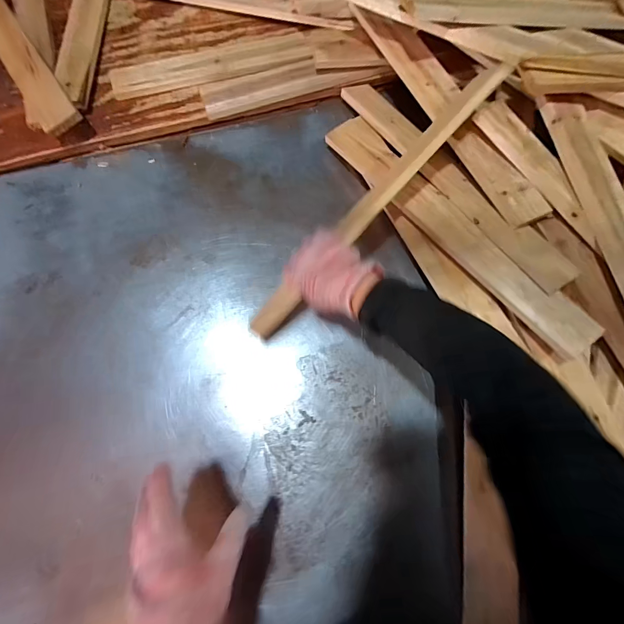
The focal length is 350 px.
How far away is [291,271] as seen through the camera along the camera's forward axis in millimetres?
471

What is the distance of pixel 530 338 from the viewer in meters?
0.466

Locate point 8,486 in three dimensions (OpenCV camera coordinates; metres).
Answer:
(-0.396, 0.228, 0.455)

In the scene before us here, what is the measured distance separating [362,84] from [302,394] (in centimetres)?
56.6

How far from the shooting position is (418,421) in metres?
0.502

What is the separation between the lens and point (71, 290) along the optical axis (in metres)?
0.537

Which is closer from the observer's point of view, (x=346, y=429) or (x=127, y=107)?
(x=346, y=429)

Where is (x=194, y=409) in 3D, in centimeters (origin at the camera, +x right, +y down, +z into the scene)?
(-17.2, 14.3, 51.0)

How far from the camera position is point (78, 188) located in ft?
1.958

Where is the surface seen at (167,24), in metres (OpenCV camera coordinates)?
(-0.281, -0.559, 0.677)

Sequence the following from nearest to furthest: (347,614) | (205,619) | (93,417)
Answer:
(205,619)
(347,614)
(93,417)

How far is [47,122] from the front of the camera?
560 mm

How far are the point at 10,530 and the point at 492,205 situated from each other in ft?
2.551

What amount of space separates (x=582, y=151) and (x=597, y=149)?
0.79 inches

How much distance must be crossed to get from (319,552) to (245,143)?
650mm

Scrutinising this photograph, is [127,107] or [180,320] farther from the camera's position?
[127,107]

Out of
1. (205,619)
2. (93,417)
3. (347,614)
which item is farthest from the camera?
(93,417)

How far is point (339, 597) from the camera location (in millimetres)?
438

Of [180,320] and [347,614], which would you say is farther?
[180,320]

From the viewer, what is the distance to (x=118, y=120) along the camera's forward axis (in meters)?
0.619

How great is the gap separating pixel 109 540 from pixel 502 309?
61.7 centimetres

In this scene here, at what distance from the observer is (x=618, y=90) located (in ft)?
1.606

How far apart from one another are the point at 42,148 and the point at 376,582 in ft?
2.827
